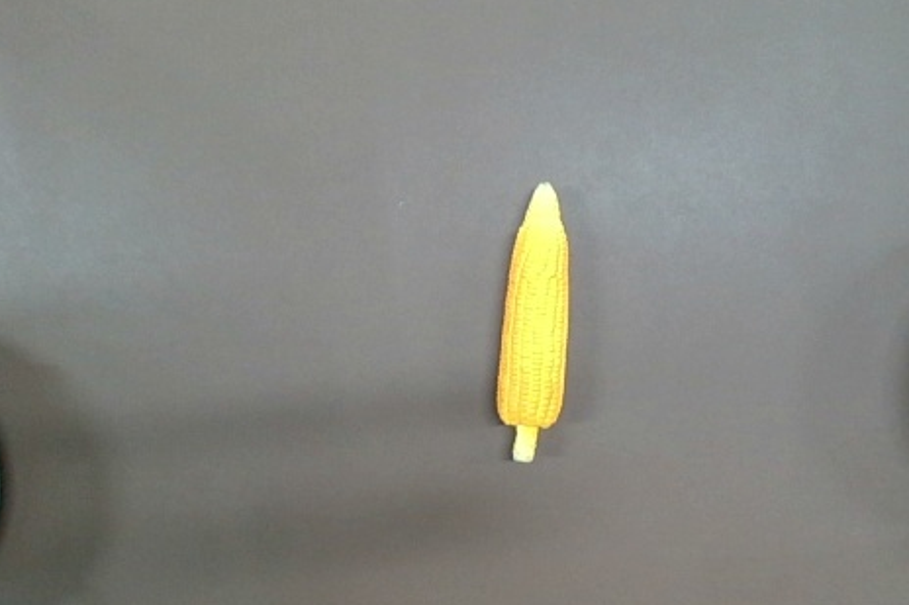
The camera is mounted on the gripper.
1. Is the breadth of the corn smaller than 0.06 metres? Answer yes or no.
yes
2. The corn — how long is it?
About 0.210 metres, I think.
